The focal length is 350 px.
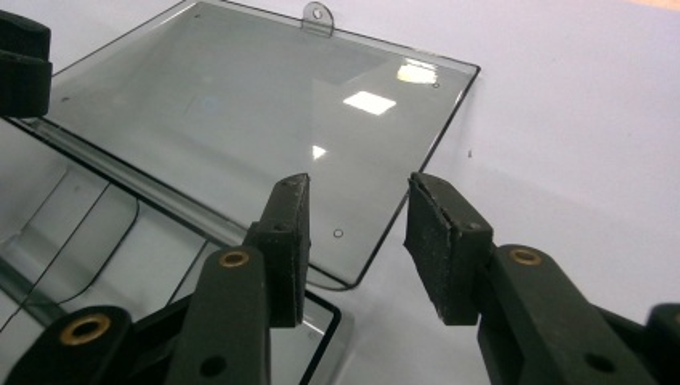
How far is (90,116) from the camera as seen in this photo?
210 millimetres

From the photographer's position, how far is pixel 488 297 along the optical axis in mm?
64

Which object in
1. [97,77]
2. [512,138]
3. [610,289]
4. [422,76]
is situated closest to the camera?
[610,289]

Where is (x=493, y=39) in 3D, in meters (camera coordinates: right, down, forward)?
(0.077, -0.076, 0.173)

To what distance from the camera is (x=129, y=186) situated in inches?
4.96

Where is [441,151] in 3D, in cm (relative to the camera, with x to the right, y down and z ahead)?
(4.6, -1.8, 15.5)

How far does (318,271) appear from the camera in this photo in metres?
0.144

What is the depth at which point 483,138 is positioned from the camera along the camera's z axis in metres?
0.154

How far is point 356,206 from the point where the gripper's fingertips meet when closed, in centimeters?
4.1

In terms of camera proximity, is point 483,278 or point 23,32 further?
point 23,32

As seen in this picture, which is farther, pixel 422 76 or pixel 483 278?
pixel 422 76

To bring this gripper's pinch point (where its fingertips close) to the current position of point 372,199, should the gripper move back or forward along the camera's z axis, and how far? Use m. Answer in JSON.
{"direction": "forward", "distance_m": 0.041}

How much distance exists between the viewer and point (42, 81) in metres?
0.135

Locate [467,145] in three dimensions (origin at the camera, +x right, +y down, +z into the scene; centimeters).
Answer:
(5.7, -2.1, 15.4)

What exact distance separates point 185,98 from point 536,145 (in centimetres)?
18.3

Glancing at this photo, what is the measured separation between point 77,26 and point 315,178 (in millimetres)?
230

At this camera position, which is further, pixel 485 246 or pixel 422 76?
pixel 422 76

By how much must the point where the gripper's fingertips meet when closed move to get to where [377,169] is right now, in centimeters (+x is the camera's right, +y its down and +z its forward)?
(0.9, -1.7, 4.5)

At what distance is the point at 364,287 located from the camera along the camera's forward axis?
0.461 feet

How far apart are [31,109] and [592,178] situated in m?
0.226

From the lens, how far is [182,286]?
0.153m

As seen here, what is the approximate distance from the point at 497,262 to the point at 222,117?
6.42 inches

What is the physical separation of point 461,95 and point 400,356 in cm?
11.7

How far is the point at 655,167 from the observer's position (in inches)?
5.34

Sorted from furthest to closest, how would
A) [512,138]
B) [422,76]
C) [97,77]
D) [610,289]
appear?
1. [97,77]
2. [422,76]
3. [512,138]
4. [610,289]

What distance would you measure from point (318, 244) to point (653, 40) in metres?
0.174

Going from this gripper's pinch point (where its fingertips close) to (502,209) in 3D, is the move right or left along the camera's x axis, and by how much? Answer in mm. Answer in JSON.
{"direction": "right", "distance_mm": 57}
